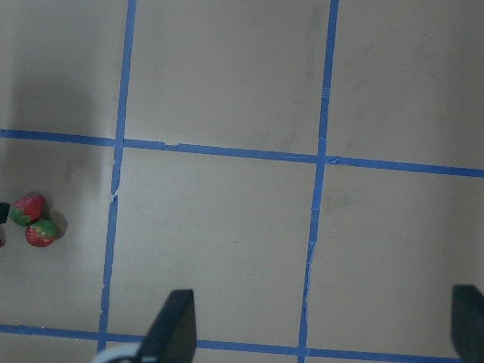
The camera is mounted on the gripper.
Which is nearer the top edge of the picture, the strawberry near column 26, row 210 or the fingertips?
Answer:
the strawberry near column 26, row 210
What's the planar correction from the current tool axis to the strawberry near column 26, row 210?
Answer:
31.3 centimeters to the left, 4.9 centimeters down
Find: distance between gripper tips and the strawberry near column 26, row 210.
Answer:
44.5 centimeters
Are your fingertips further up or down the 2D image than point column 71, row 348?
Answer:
up
